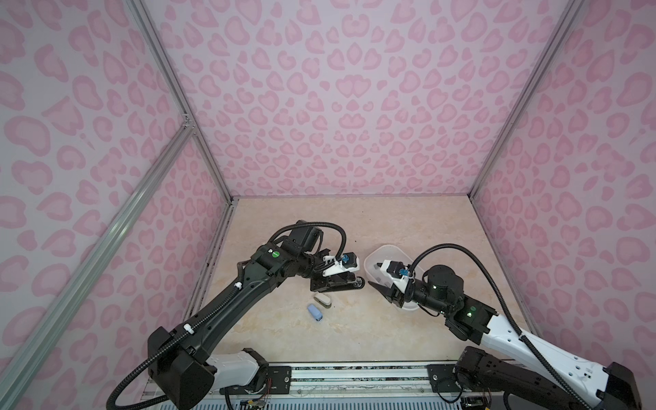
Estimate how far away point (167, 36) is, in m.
0.765
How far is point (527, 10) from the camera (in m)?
0.730
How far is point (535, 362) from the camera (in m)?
0.465
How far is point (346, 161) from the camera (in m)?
1.126
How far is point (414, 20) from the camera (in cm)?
75.1
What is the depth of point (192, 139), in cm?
99.2
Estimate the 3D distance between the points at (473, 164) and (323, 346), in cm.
97.0
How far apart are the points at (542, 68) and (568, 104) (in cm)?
14.6
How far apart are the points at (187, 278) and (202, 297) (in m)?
0.089
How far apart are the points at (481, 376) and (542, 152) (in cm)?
73.0
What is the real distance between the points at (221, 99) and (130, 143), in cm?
34.2
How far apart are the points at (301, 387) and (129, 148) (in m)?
0.827
